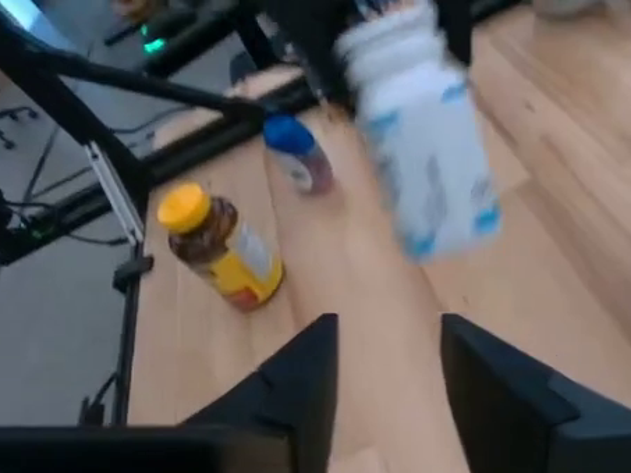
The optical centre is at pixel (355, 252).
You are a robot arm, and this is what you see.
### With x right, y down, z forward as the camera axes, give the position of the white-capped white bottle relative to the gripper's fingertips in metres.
(0.012, -0.061, 0.042)

